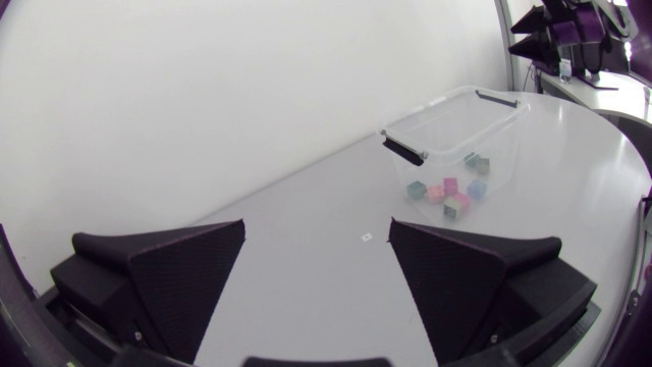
I need to know if the spot at pixel 339,206 is closer than 1.3m to the camera. Write 1 for yes and 0 for no. 1
how far the spot at pixel 173,222 from the spot at pixel 249,119
Report lengths in metres. 0.428m
How much is the distance from the spot at pixel 394,101 to the spot at pixel 316,102, in metres? 0.304m
Give me the depth of the spot at pixel 173,222. Report lengths in metres. 0.648m
From where this photo was taken, how far away is the spot at pixel 250,281, in metres? 0.410m
Which is nearer in depth, the spot at pixel 249,119 or the spot at pixel 394,101? The spot at pixel 249,119
Is the gap between the camera and the spot at pixel 316,102 smaller than 0.4m? Write 1 for yes and 0 for no. 0
Give an estimate of the distance between the spot at pixel 316,119 and the spot at pixel 250,281. Report lengths in metres. 0.496m
